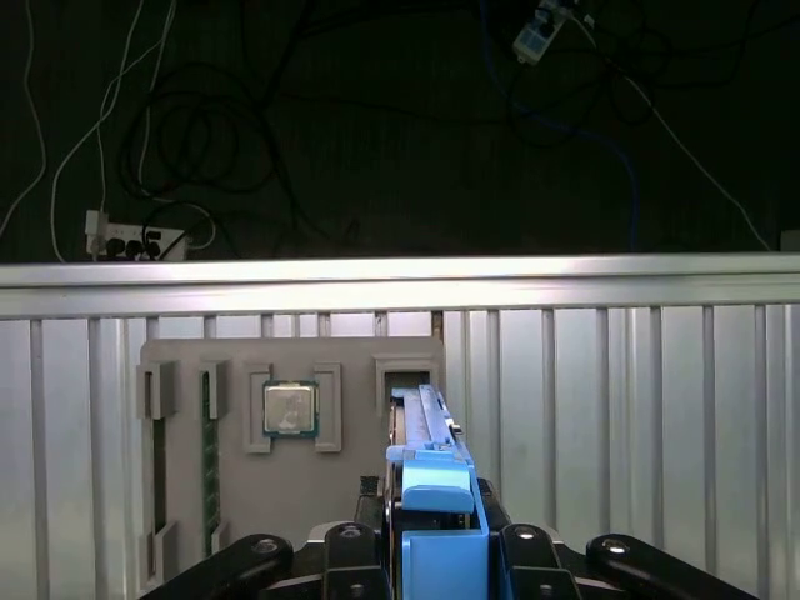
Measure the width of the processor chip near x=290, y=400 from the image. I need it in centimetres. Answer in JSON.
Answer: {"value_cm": 3.5}
